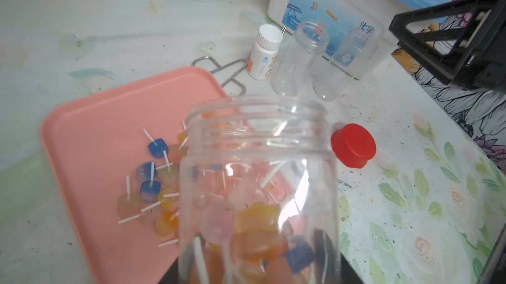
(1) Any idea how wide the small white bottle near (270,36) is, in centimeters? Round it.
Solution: approx. 4 centimeters
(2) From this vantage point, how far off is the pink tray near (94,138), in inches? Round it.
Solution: approx. 10 inches
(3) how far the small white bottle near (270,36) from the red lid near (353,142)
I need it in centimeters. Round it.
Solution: approx. 21 centimeters
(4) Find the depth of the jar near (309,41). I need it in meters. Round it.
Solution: approx. 0.29 meters
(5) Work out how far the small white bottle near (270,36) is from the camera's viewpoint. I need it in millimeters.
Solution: approx. 321 millimeters
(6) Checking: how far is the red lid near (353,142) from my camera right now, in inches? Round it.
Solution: approx. 13 inches
